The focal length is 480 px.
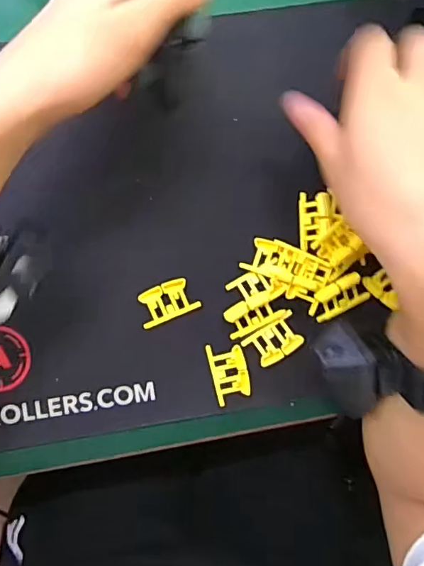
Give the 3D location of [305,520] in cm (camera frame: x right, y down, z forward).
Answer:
(10.1, 25.8, 53.1)

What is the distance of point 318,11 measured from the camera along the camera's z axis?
0.363 m

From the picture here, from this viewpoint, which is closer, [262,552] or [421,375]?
[421,375]

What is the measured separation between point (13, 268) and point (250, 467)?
395 millimetres

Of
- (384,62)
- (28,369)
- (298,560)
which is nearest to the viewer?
(384,62)

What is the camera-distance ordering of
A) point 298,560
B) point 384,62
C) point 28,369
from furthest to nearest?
point 298,560 → point 28,369 → point 384,62

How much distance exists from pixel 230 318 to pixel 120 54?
188 millimetres

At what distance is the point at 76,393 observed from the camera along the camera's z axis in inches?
13.88

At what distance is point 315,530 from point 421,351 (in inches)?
13.47

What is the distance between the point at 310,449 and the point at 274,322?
25.0 centimetres

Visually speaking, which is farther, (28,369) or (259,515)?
(259,515)

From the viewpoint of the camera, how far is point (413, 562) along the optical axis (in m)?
0.328

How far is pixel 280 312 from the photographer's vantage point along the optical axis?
36.2 cm

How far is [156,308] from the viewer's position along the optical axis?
0.352 metres

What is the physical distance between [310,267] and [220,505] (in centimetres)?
33.7

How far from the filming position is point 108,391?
0.355 metres

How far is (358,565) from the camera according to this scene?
19.92 inches

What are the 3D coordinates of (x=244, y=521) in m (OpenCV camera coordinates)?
(0.036, 0.269, 0.548)

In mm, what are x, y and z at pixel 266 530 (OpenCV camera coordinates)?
(60, 275, 539)

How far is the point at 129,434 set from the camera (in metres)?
0.387

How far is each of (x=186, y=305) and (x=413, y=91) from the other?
0.198 meters

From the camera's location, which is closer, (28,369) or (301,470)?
(28,369)

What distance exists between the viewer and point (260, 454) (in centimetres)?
56.3
